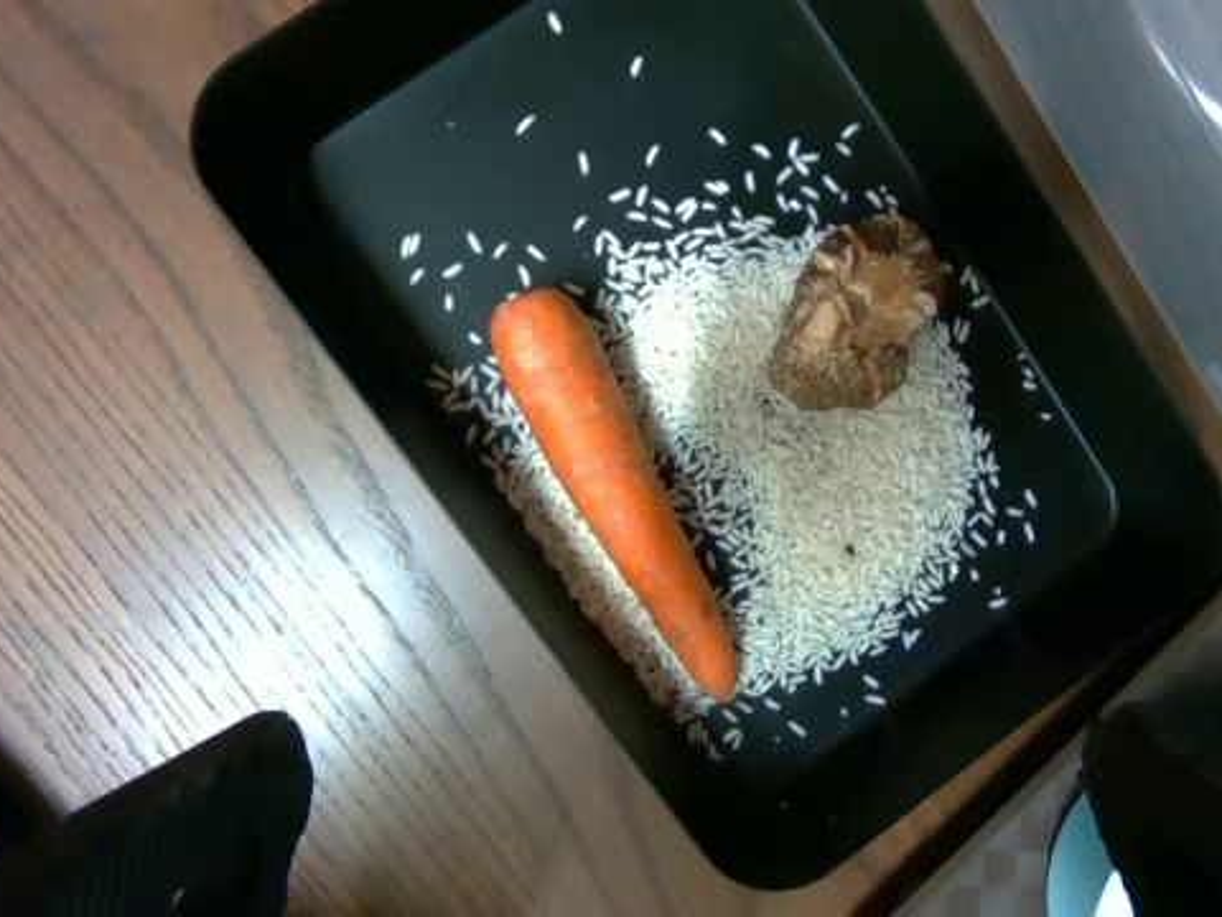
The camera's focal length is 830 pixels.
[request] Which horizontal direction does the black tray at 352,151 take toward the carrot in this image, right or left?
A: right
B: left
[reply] A
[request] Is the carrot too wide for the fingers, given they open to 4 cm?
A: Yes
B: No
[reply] B
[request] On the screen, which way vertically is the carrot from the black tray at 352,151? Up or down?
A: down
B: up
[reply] A
